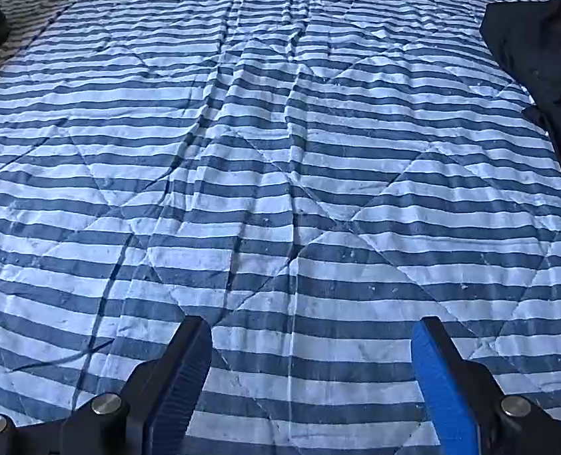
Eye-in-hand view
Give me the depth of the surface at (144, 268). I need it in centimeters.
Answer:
19.5 centimeters
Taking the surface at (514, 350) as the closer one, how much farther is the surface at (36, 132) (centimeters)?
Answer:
12.0 centimeters
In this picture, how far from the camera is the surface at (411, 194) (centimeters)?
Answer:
23.0 centimeters
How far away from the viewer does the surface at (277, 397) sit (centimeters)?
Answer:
15.2 centimeters
